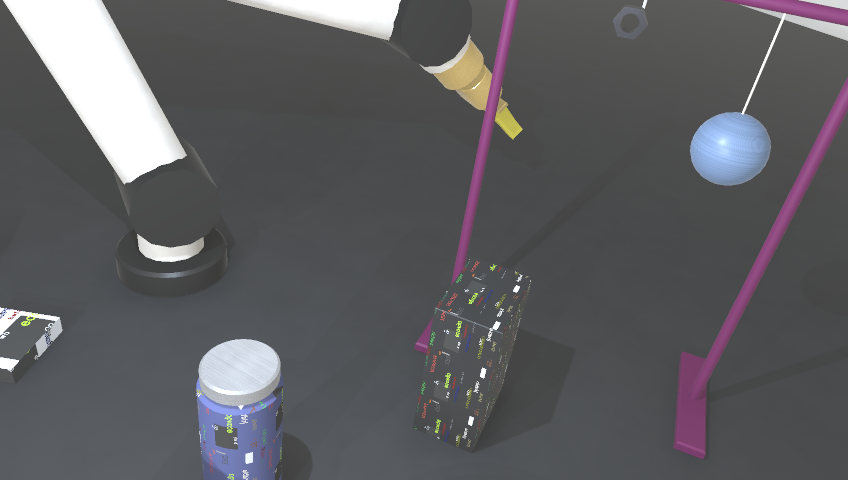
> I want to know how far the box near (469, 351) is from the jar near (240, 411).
0.204m.
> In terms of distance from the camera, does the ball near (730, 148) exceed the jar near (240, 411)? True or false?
True.
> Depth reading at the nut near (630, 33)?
0.556m.
